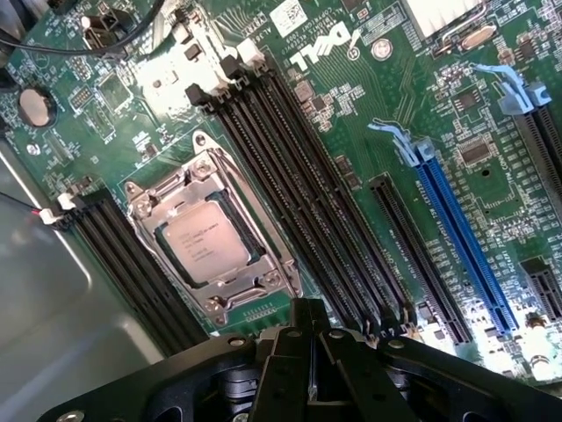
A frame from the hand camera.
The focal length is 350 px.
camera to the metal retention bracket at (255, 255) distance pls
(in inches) 7.3 inches.
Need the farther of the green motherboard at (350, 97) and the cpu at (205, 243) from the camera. The cpu.
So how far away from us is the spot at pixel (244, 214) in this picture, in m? 0.180 metres.
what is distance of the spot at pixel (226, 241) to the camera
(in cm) 18.4 centimetres.
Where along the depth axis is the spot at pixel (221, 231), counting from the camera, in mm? 183 millimetres.
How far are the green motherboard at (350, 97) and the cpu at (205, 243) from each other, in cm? 10.6 centimetres.
